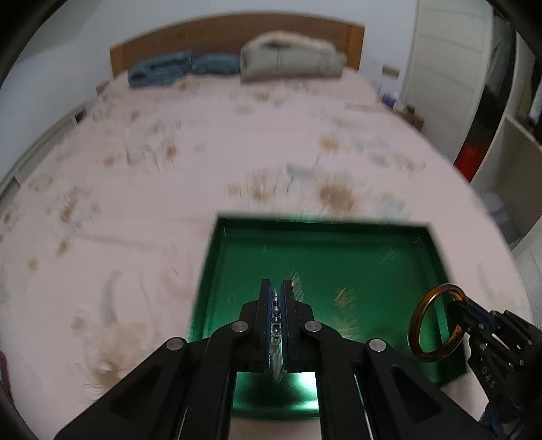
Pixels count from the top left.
What's the as-the-crow-flies distance from the point at 338,207 to the shiny green tray near 430,250, in centimeters? Format: JSON
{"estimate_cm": 15.3}
In this picture, how far from the camera is the point at 380,68, in centimeters? Format: JSON
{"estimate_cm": 108.7}
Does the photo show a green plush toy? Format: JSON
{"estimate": false}
What distance separates the point at 130,179 from the camera, in centimeters? Format: JSON
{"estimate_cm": 33.9}
Where in the image can you see the bed sheet? Format: JSON
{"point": [169, 190]}
